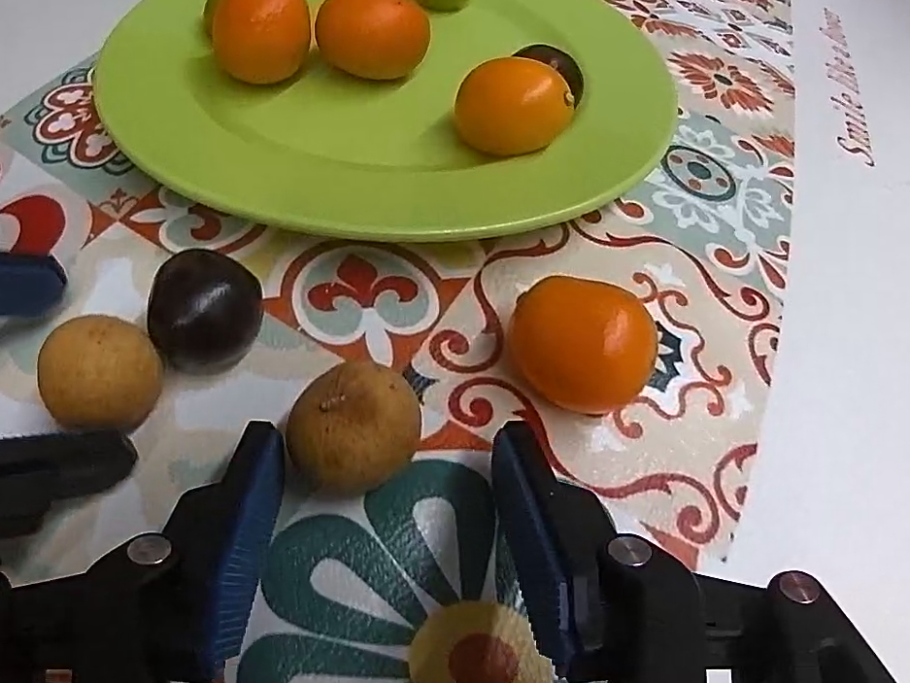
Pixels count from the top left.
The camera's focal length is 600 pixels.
Q: How broad is the brown round fruit at pixel <355, 425>?
A: 27 millimeters
B: 14 millimeters
A: A
Q: What is the direct line distance between the oval orange at pixel <377, 35> and the orange fruit at pixel <582, 337>?
A: 49 millimeters
B: 31 millimeters
C: 125 millimeters
D: 79 millimeters
A: C
Q: Given the orange fruit at pixel <582, 337> and the green plate, return the one closer to the camera.
A: the orange fruit
B: the green plate
A: A
